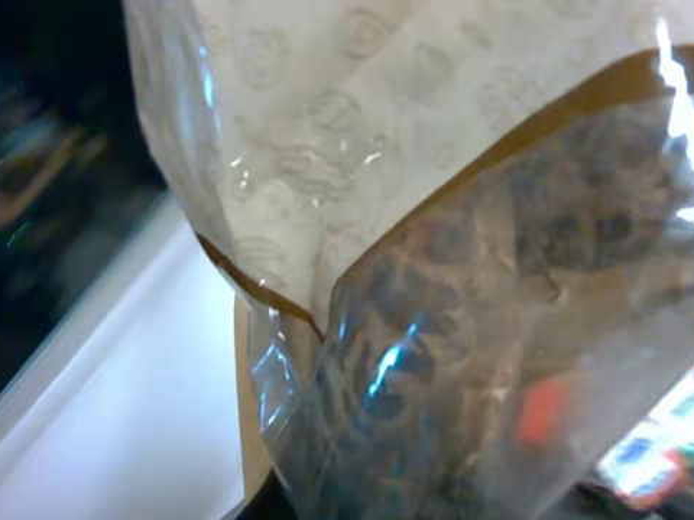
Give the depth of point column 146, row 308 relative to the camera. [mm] 482
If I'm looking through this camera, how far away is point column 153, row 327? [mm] 487
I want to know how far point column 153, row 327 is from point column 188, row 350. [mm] 42
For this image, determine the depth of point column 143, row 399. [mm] 504
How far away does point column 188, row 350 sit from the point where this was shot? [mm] 503
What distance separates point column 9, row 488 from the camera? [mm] 485
